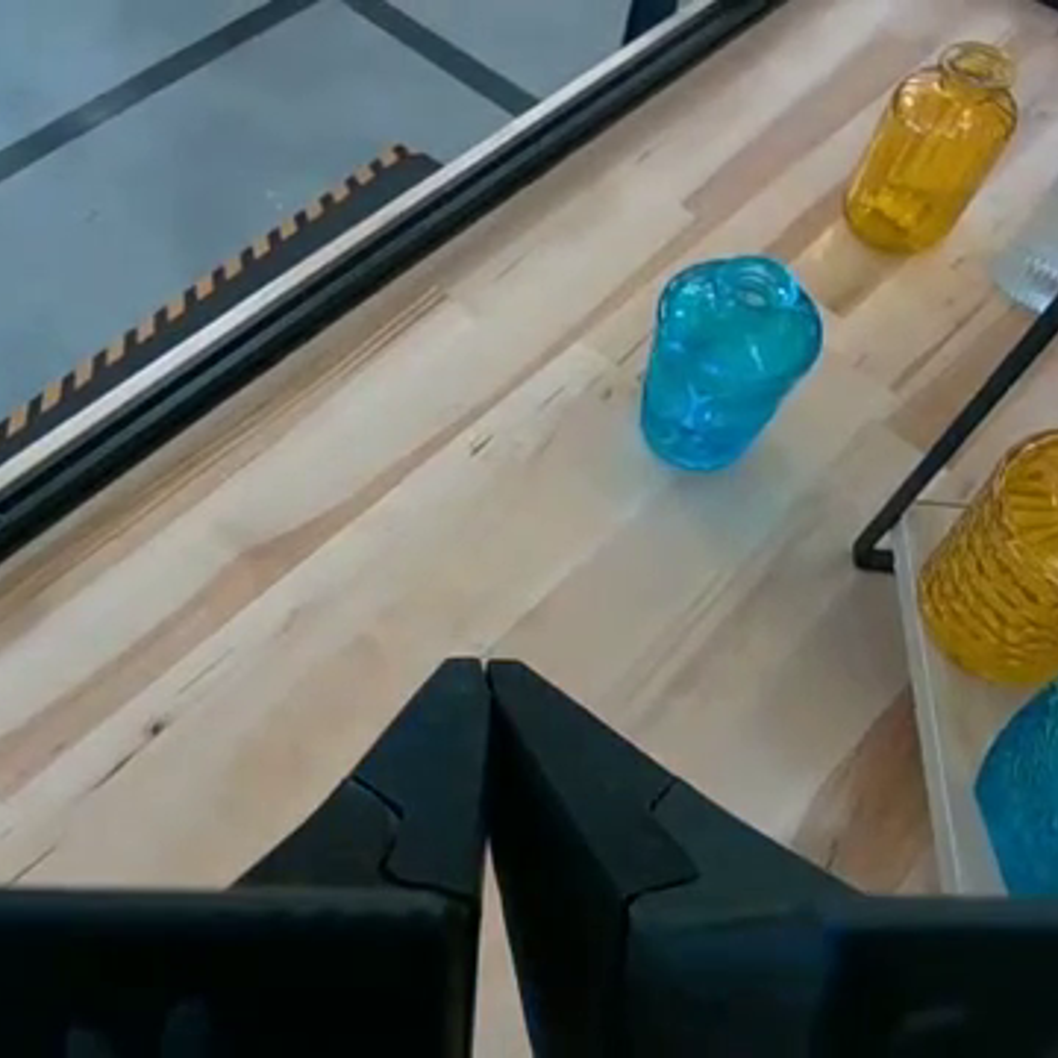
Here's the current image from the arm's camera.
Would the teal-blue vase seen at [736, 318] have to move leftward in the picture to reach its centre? Yes.
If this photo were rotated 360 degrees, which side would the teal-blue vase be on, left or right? Right.
